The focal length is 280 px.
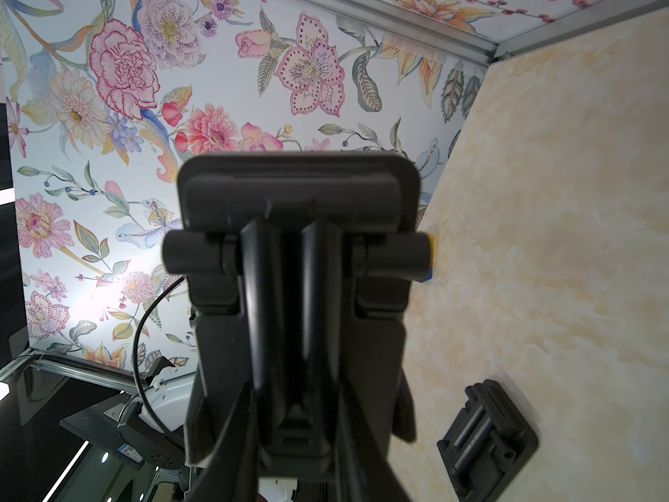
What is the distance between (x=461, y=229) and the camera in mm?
462

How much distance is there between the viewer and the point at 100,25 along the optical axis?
492 mm

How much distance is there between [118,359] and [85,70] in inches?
28.68

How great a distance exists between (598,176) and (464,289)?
18.6cm

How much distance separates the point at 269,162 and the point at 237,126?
0.600 meters

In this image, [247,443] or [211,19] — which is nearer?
[247,443]

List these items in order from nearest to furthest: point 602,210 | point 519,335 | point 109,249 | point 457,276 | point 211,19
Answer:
point 602,210, point 519,335, point 457,276, point 211,19, point 109,249

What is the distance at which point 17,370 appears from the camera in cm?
70.4

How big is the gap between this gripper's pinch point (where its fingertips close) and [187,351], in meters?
0.847

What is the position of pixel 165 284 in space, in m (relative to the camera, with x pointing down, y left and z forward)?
(0.084, 0.460, 0.711)

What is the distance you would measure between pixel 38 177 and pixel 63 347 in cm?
48.6

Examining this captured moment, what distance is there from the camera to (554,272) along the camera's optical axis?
0.985ft

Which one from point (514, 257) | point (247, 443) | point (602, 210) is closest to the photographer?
point (247, 443)

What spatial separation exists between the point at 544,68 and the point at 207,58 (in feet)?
1.854

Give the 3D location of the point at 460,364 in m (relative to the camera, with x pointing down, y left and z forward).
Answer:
(0.136, -0.160, 0.389)

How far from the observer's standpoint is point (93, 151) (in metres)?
0.574

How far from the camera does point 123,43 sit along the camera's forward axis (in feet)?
1.662

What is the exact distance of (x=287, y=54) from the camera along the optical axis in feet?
1.790

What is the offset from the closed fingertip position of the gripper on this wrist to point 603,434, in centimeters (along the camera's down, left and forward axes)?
(7.7, -20.5, 13.9)

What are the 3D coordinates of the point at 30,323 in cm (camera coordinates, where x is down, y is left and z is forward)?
(20.2, 89.7, 73.0)

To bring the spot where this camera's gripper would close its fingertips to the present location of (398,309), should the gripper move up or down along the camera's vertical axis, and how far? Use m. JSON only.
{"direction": "up", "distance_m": 0.032}

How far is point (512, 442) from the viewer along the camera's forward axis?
0.289 m

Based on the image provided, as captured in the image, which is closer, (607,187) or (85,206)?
(607,187)

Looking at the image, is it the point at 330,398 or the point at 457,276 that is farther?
the point at 457,276

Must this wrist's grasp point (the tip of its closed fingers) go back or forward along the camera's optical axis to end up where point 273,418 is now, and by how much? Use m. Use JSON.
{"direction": "back", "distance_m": 0.020}

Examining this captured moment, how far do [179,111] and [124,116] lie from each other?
0.408ft

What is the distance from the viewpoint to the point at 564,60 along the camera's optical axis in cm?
35.4
